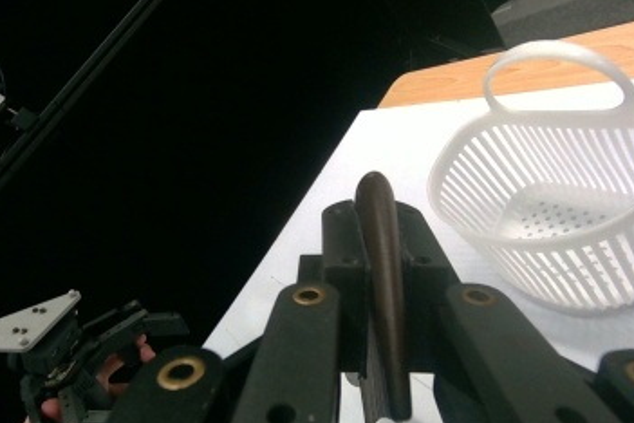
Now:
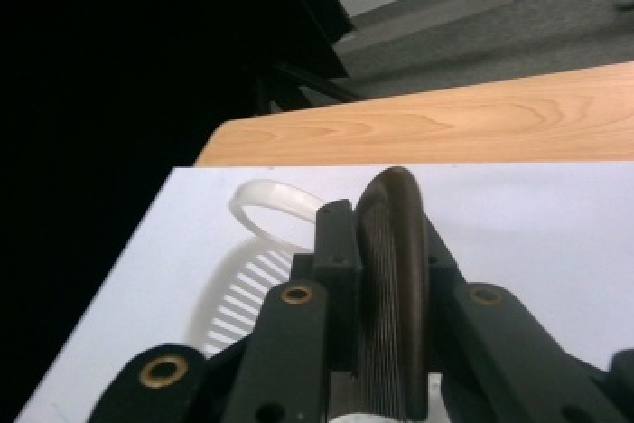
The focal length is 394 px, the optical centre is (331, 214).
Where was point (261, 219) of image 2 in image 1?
[450, 140]
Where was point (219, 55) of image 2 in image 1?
[376, 29]
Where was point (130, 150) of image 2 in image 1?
[297, 115]
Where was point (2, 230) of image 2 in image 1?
[205, 172]
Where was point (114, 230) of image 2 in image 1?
[280, 182]
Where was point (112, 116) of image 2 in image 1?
[286, 84]
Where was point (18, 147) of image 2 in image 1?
[220, 107]
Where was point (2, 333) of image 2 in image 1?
[199, 253]
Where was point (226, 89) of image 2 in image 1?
[379, 62]
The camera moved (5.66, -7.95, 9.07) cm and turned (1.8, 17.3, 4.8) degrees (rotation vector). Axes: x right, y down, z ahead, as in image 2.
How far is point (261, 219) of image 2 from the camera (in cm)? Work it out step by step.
Match in image 1: (450, 140)
Lens distortion: small
With the camera's turn undone = (450, 140) rotated by (-1.8, -17.3, -4.8) degrees = (322, 151)
Parallax in y = 151 - 219 = -68 px
Pixels from centre = 151 - 214 = -63 px
Depth = (focal length * move down - pixels from centre * move ahead) / parallax = (394 * (-7.95) - (-63) * 9.07) / (-68) = (-3132.3 - (-571.41)) / (-68) = -2560.89 / (-68) = 37.7 cm
